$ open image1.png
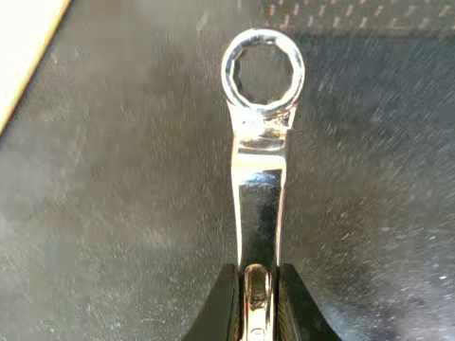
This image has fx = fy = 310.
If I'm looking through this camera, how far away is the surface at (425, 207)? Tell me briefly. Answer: Roughly 0.225 meters from the viewpoint.
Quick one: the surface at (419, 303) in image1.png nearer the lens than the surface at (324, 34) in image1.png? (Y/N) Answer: Y
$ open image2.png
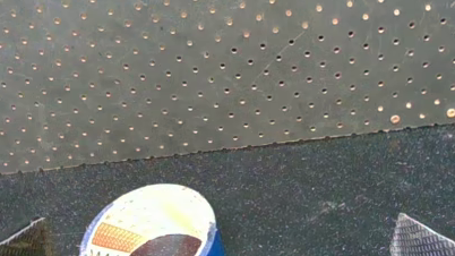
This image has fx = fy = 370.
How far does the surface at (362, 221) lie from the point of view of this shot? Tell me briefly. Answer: Its depth is about 0.279 meters.
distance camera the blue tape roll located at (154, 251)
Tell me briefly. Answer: About 0.285 meters.
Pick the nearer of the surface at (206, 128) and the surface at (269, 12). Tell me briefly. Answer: Going with the surface at (269, 12).
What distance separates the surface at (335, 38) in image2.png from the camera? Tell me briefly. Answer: About 0.316 meters.
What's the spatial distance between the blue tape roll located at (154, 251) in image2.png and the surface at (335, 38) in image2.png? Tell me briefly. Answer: They're about 0.229 meters apart.
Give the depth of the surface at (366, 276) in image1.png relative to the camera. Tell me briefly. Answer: The surface at (366, 276) in image1.png sits about 0.225 meters away.
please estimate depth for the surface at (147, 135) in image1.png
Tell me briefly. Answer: 0.362 meters.
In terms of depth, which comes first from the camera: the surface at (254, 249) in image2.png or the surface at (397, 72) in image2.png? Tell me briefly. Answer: Closer: the surface at (254, 249) in image2.png
